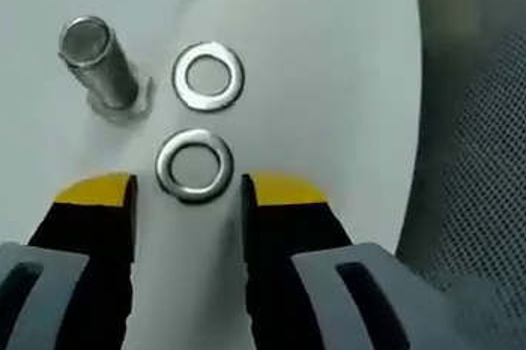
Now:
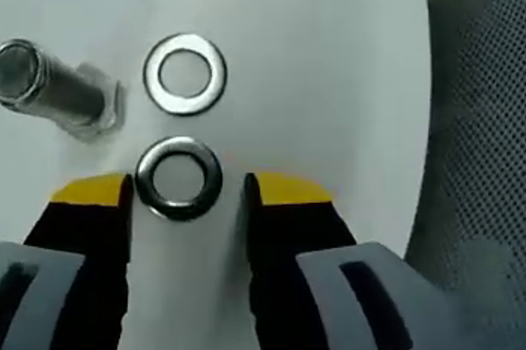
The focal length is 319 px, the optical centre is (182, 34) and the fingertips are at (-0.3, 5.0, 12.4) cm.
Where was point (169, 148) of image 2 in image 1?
[189, 139]
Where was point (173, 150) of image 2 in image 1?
[192, 142]
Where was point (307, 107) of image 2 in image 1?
[311, 114]
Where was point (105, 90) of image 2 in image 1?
[140, 82]
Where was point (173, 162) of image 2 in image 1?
[191, 152]
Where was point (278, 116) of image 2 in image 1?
[286, 119]
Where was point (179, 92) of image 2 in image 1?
[202, 91]
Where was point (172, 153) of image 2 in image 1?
[190, 144]
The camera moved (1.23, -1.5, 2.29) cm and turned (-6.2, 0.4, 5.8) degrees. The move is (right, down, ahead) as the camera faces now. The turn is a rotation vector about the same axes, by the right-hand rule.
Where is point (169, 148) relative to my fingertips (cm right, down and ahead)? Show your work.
Match in image 1: (189, 139)
Lens distortion: small
Without the rotation = (189, 139) rotated by (6.2, -0.4, -5.8) degrees = (195, 101)
Parallax in y = 101 - 148 = -47 px
Pixels from centre = 101 - 34 = 67 px
Depth = (focal length * move down - pixels from centre * move ahead) / parallax = (319 * (-1.5) - 67 * 2.29) / (-47) = (-478.5 - 153.43) / (-47) = -631.93 / (-47) = 13.4 cm
Right of the camera: about -0.6 cm
Down from the camera: about 5.0 cm
From the fingertips = (right, down, depth) - fingertips = (-0.6, 5.0, 13.4) - (-0.3, 5.0, 12.4) = (-0.3, 0.0, 1.0) cm
Between the fingers? maybe
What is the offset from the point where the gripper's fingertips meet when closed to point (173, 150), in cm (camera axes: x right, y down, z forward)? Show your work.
Match in image 1: (192, 142)
Lens distortion: small
Without the rotation = (192, 142) rotated by (6.2, -0.4, -5.8) degrees = (198, 103)
Parallax in y = 103 - 150 = -47 px
Pixels from centre = 103 - 34 = 69 px
Depth = (focal length * move down - pixels from centre * move ahead) / parallax = (319 * (-1.5) - 69 * 2.29) / (-47) = (-478.5 - 158.01) / (-47) = -636.51 / (-47) = 13.5 cm
Right of the camera: about -0.4 cm
Down from the camera: about 5.2 cm
From the fingertips = (right, down, depth) - fingertips = (-0.4, 5.2, 13.5) - (-0.3, 5.0, 12.4) = (-0.1, 0.2, 1.1) cm
Between the fingers? maybe
